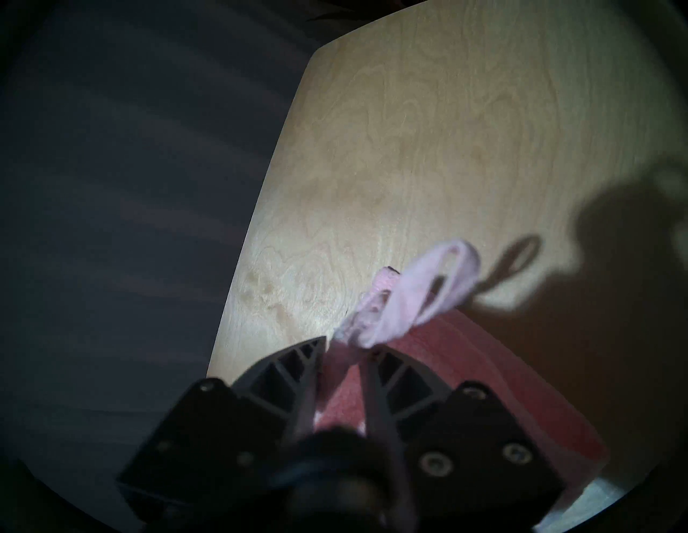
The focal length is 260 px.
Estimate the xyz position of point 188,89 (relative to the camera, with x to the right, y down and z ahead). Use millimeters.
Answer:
(-421, -487, 639)

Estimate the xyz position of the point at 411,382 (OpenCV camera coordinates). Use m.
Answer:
(0.024, 0.040, 0.086)

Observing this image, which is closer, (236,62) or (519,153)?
(519,153)

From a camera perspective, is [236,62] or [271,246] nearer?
[271,246]

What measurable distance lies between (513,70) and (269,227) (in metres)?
0.275

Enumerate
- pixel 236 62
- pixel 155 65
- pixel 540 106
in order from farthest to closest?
pixel 236 62 → pixel 155 65 → pixel 540 106

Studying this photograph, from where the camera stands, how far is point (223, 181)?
31.03 inches

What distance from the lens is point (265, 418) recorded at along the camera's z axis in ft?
0.215

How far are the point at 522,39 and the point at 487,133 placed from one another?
0.244 ft

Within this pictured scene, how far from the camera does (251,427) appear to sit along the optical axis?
0.202ft

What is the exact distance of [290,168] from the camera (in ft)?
1.001

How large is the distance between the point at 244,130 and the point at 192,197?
261 millimetres

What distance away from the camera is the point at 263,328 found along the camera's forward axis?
0.283 meters

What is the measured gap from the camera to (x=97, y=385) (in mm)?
718

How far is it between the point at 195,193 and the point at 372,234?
749 mm

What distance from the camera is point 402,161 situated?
0.605 ft

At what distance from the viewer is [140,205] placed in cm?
67.2

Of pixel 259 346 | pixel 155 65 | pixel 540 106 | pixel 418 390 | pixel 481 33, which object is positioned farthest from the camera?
pixel 155 65

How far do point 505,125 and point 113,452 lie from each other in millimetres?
1427

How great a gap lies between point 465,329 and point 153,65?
903 millimetres

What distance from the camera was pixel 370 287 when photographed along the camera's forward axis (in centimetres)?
18.2

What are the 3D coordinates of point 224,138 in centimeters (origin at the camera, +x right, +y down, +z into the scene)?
(-34.9, -38.0, 74.5)

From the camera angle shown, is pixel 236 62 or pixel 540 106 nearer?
pixel 540 106
